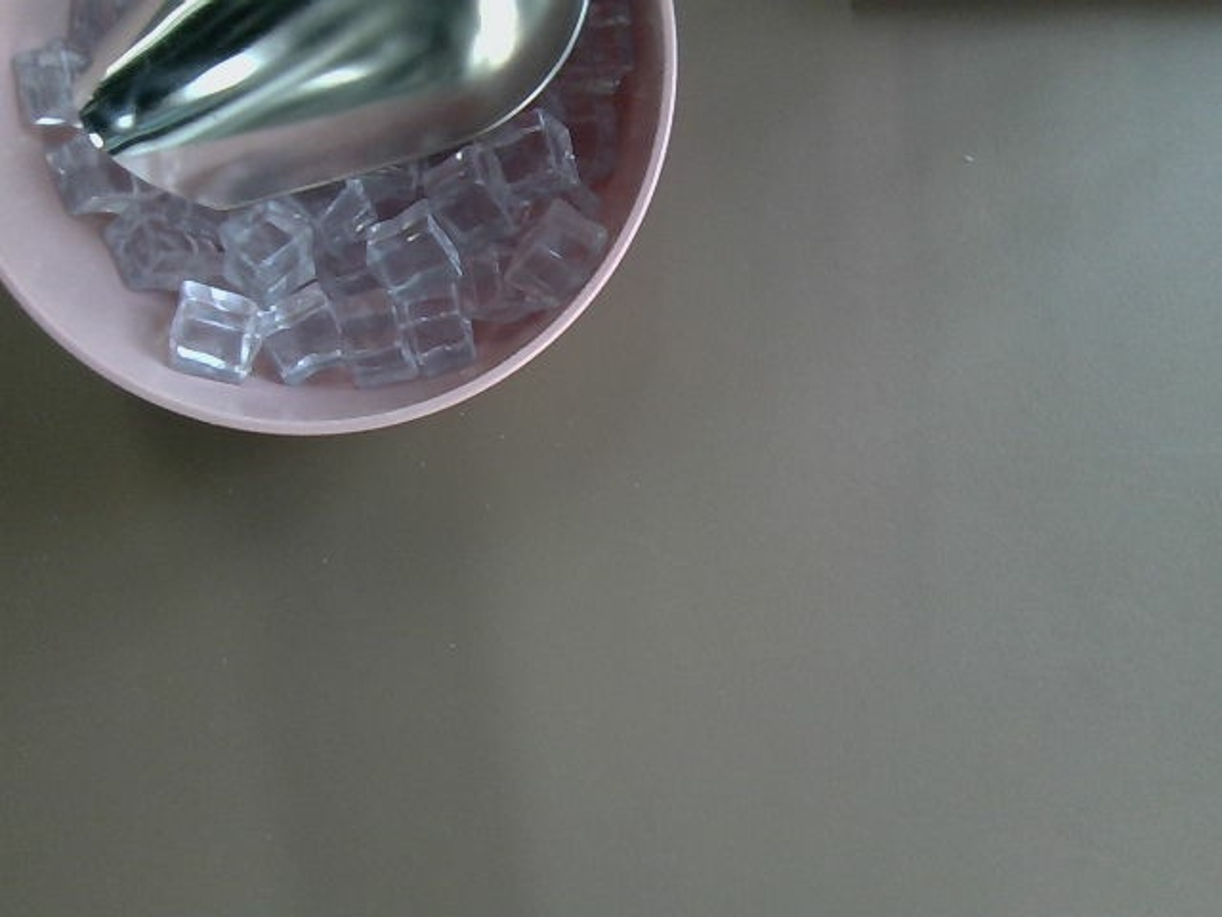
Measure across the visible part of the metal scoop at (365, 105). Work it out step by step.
Actual span ≈ 13.0 cm
Edge pixels: (75, 105), (527, 105)
Span in the image = 527 − 75 = 452 px
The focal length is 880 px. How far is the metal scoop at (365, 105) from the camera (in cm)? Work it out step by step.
Distance from the camera = focal length × actual span ÷ span in the image = 880 × 13.0 ÷ 452 = 25.3 cm
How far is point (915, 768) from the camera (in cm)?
34.0
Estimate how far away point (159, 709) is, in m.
0.336
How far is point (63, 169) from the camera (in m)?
0.267
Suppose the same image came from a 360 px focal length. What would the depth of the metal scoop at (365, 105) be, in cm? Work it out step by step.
Distance from the camera = focal length × actual span ÷ span in the image = 360 × 13.0 ÷ 452 = 10.4 cm
